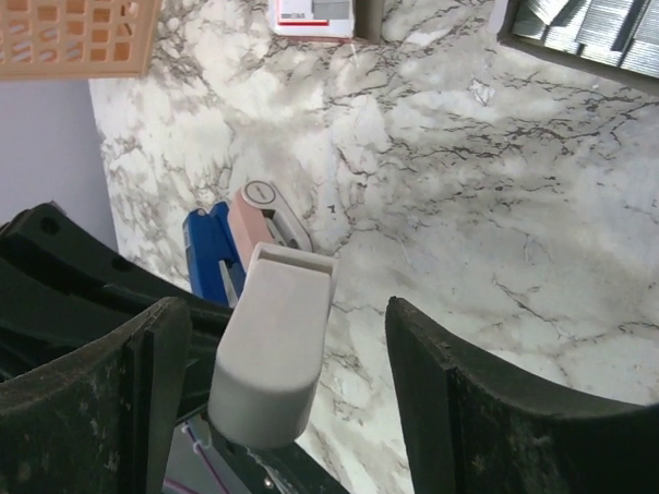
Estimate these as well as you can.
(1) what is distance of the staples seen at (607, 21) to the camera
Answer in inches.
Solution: 5.7 in
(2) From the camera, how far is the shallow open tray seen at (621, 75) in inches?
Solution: 5.9 in
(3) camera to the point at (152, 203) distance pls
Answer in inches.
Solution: 21.0 in
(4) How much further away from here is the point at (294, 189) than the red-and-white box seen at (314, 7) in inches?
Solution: 3.1 in
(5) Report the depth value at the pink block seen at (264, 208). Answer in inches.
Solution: 12.2 in
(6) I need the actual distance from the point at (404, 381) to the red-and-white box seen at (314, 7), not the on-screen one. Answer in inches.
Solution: 7.4 in
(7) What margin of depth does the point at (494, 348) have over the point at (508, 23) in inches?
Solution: 2.2 in
